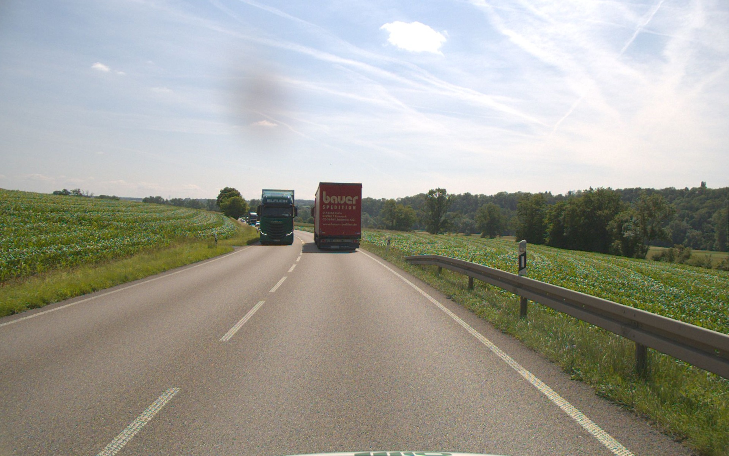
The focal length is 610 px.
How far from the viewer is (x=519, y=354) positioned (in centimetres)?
738

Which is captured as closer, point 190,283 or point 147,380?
point 147,380

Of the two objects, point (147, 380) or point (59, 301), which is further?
point (59, 301)

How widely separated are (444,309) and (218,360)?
5359 millimetres

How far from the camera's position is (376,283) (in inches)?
643

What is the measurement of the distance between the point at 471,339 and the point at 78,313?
22.4 ft

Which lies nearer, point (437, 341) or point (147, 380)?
point (147, 380)

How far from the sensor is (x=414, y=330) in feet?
29.6

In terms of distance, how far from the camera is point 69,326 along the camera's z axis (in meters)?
9.22

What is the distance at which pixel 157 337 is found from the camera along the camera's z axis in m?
8.34

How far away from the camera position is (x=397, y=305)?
38.0 feet

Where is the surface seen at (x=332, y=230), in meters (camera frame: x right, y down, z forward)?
(-2.23, 0.33, 35.92)

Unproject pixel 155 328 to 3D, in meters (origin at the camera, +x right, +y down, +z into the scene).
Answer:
(-3.19, 1.46, 9.09)

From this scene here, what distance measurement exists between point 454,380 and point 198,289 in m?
9.73

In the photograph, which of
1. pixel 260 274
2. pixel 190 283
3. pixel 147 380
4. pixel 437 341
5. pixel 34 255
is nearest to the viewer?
pixel 147 380

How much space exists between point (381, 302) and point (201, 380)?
649 cm

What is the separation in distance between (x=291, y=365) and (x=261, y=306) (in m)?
5.01

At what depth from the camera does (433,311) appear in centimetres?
1101

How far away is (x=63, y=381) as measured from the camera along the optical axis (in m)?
5.99

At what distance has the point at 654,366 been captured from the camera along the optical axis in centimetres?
595

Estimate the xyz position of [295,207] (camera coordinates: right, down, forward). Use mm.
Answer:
(-6149, -1301, 50188)

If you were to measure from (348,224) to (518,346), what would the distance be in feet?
92.9

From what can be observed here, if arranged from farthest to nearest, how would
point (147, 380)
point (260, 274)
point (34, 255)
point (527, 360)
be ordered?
point (34, 255) > point (260, 274) > point (527, 360) > point (147, 380)
